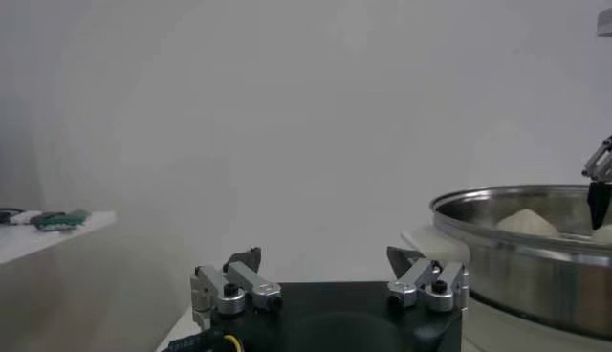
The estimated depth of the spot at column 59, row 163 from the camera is 0.659m.
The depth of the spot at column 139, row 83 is 0.633m.
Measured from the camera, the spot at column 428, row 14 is 0.609m away.
